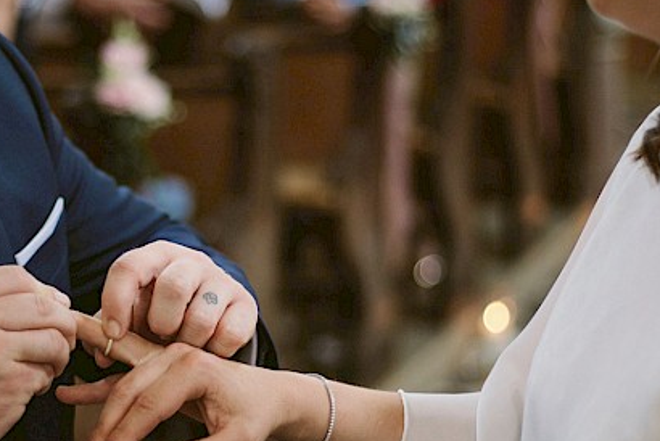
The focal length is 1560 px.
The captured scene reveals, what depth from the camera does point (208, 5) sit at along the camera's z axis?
6497 mm

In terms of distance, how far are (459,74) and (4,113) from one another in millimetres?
4909

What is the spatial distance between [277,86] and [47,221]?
10.0ft

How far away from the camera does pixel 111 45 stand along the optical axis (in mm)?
4159

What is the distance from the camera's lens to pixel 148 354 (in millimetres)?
1692

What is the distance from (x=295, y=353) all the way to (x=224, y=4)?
5.68 feet

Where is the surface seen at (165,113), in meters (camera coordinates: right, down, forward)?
(-0.44, -0.28, 4.12)

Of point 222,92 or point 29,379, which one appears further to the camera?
point 222,92

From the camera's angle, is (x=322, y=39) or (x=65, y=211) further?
(x=322, y=39)

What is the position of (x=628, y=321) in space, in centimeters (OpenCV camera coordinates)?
(29, 10, 152)

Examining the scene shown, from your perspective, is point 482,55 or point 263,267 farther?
point 482,55

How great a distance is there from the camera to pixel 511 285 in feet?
23.3

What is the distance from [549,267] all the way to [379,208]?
5.63 feet

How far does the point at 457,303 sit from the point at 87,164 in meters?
4.65

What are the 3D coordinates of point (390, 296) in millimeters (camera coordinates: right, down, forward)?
(233, 299, 6105)

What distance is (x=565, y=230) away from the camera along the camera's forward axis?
7987mm

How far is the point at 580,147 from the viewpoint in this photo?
327 inches

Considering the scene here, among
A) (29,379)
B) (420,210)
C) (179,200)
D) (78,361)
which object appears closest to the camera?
(29,379)

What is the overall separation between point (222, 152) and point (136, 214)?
273 centimetres

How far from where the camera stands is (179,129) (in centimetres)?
467

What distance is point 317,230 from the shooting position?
5.67 m

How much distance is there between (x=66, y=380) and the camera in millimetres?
1825

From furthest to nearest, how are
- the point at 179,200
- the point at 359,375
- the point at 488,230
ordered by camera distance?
the point at 488,230, the point at 359,375, the point at 179,200
